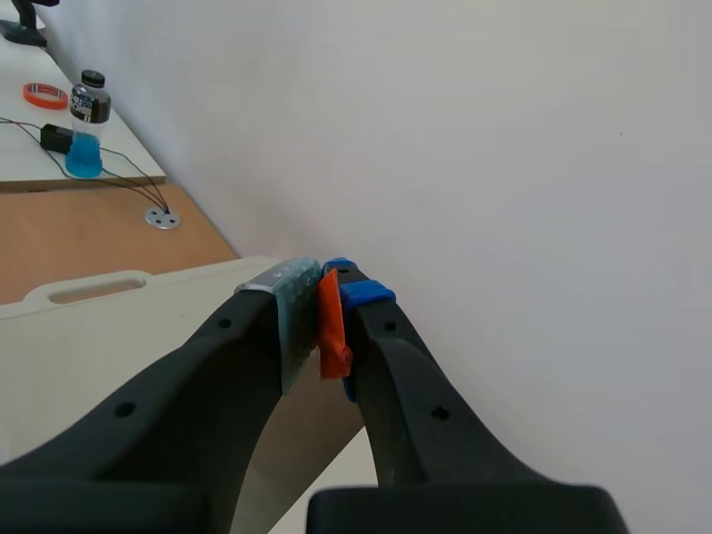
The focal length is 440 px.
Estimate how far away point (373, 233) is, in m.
0.735
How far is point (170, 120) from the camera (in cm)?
103.9
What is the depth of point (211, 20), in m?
0.878
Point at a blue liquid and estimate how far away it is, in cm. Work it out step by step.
Pixel: (82, 161)
Edge pixels: (83, 134), (83, 178)
Span in the image = 178 − 134 = 44 px
Real span ≈ 9.2 cm
Distance = focal length × real span ÷ span in the image = 440 × 9.2 ÷ 44 = 92.0 cm
